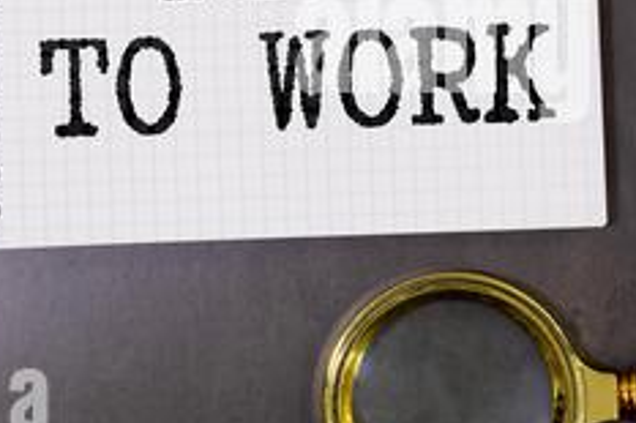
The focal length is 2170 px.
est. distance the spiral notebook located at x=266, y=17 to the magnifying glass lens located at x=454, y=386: 13 centimeters
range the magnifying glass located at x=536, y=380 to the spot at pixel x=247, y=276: 10 centimeters
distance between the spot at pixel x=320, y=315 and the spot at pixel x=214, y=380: 4 centimeters
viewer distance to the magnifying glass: 68 centimeters
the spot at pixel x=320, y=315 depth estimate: 69 centimeters
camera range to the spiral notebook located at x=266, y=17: 69 centimeters
